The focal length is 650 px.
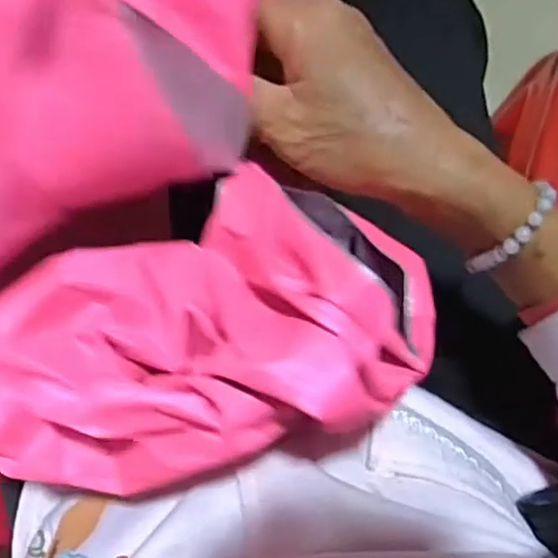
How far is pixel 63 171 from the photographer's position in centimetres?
24.3

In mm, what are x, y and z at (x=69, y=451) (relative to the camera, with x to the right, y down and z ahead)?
(-93, 77, 283)

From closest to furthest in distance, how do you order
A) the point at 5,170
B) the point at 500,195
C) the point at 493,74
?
the point at 5,170, the point at 500,195, the point at 493,74

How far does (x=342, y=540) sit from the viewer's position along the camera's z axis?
254 mm

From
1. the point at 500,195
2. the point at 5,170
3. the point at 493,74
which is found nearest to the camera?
the point at 5,170

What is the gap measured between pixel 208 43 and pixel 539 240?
0.526 ft

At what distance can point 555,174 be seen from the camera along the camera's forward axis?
0.615m

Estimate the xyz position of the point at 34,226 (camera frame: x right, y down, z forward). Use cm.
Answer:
(-8.9, -1.7, 24.7)

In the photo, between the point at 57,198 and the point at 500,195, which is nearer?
the point at 57,198

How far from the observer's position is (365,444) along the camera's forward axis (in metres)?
0.302

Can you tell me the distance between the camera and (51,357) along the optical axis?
26.1 centimetres

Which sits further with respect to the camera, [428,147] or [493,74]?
[493,74]

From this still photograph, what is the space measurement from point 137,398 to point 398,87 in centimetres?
16.5

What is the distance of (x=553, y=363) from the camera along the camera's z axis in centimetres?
31.0

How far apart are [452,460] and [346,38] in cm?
19.5

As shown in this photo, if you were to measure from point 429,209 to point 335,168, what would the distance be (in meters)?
0.044

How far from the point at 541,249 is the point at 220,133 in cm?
14.3

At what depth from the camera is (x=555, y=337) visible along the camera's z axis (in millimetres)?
296

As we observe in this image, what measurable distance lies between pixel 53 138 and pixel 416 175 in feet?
0.468

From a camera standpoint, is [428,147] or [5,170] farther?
[428,147]

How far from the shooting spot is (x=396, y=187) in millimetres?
289

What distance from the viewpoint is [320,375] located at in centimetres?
20.9

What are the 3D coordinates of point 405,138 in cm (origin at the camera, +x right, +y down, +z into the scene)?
(5.2, -5.5, 28.2)
